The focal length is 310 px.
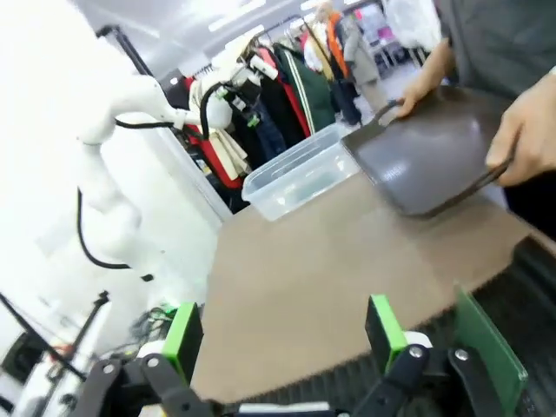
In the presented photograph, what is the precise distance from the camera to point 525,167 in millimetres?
274

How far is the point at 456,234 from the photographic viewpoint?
1.373 ft

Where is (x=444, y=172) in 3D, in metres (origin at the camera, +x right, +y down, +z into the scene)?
(0.243, -0.064, 0.415)

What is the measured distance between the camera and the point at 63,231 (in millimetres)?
1996

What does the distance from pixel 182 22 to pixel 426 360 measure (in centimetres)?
451.8

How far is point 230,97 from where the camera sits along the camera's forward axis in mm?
742

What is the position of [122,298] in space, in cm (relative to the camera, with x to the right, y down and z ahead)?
(-123.6, 65.3, 222.2)

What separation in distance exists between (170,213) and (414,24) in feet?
6.737

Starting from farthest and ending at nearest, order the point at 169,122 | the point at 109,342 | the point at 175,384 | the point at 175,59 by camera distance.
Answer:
the point at 175,59 > the point at 109,342 > the point at 169,122 > the point at 175,384

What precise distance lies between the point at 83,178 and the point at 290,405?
2.718ft

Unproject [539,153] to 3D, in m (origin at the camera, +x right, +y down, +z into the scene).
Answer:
(0.288, -0.069, 0.256)

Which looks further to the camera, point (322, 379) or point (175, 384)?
point (322, 379)

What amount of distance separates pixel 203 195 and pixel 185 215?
10.12 inches

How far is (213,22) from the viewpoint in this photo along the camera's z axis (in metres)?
4.292

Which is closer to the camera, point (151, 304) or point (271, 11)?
point (151, 304)

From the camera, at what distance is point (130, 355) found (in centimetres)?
84.1

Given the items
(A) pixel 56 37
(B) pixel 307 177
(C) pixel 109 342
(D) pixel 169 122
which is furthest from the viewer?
(C) pixel 109 342

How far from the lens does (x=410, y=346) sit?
4.16 inches

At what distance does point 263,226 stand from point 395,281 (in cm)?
48.5

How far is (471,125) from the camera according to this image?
0.448 meters

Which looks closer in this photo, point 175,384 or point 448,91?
point 175,384

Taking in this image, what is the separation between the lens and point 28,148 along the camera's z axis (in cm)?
174.0

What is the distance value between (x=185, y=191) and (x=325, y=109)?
3.359ft
